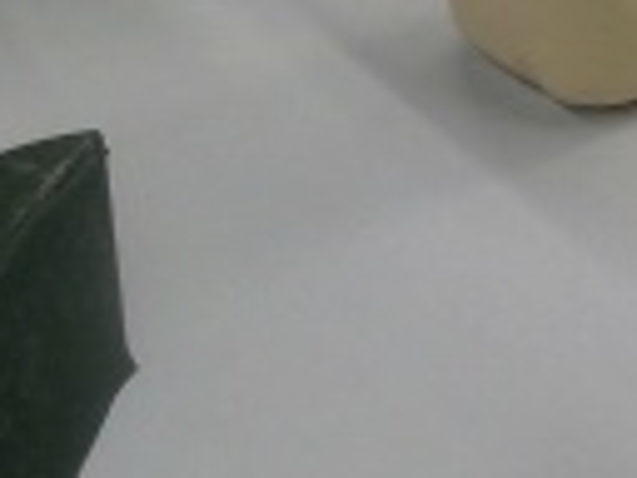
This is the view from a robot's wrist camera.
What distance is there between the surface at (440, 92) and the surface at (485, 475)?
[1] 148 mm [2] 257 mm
[1]
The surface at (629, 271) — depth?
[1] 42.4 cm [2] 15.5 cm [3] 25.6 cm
[3]
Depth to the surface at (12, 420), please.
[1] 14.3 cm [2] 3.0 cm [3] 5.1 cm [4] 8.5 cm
[4]
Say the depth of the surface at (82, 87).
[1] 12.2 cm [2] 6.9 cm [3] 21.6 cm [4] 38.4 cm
[4]
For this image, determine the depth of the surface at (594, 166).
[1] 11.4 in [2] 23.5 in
[1]
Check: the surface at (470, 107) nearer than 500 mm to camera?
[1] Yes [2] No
[1]
